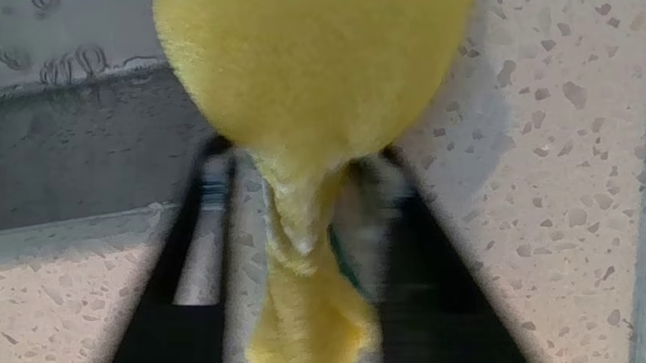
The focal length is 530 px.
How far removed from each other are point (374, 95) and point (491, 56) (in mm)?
41

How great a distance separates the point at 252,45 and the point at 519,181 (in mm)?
79

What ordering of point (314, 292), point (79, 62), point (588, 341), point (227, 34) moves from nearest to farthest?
point (227, 34)
point (314, 292)
point (588, 341)
point (79, 62)

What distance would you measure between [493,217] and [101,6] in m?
0.277

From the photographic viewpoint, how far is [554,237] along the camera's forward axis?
146 millimetres

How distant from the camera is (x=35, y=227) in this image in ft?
0.474

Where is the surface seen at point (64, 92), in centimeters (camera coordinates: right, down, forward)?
(-16.7, -5.8, 31.9)

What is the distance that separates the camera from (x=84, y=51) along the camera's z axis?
12.51 inches

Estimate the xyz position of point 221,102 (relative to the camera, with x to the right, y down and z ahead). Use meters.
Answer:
(-0.019, -0.015, 0.097)

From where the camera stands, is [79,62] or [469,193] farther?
[79,62]

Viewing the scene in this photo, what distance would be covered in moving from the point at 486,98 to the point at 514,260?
0.046 meters

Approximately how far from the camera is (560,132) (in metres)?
0.135

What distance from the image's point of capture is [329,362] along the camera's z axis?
0.405ft

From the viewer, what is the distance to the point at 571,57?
0.420 feet

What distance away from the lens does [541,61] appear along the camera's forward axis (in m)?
0.127

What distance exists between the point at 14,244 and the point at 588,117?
153 mm

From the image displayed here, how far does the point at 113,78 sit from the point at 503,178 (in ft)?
0.869

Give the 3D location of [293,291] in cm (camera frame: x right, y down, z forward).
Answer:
(-0.7, 2.4, 11.6)

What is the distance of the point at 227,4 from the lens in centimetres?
9.3

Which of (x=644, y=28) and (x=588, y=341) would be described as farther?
(x=588, y=341)

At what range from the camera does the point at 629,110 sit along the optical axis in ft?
0.440

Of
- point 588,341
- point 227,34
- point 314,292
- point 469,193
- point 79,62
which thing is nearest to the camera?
point 227,34

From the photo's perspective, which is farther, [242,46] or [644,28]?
[644,28]
